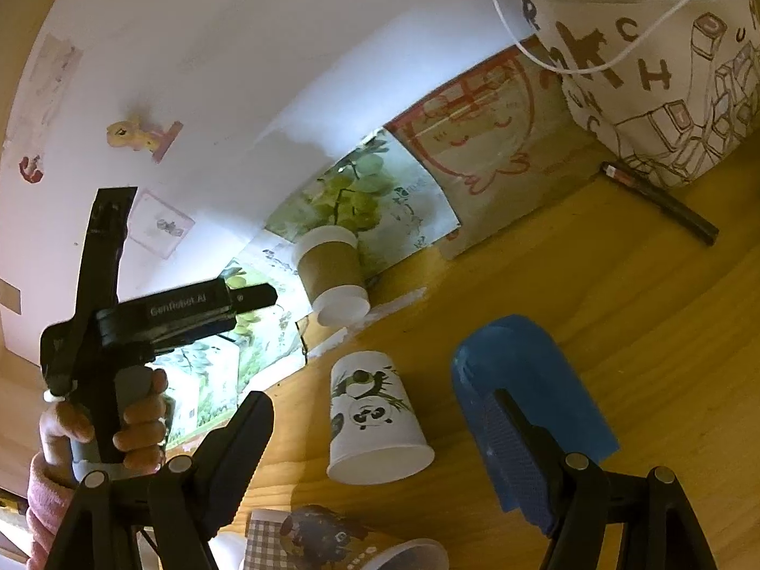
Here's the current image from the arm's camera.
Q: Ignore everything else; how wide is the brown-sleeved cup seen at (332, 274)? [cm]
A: 5.6
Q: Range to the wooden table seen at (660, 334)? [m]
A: 0.156
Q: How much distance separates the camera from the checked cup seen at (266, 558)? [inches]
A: 8.2
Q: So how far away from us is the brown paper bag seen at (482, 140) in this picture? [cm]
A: 28.3
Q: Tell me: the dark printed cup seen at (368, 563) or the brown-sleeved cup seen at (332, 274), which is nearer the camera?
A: dark printed cup
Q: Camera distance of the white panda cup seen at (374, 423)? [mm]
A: 199
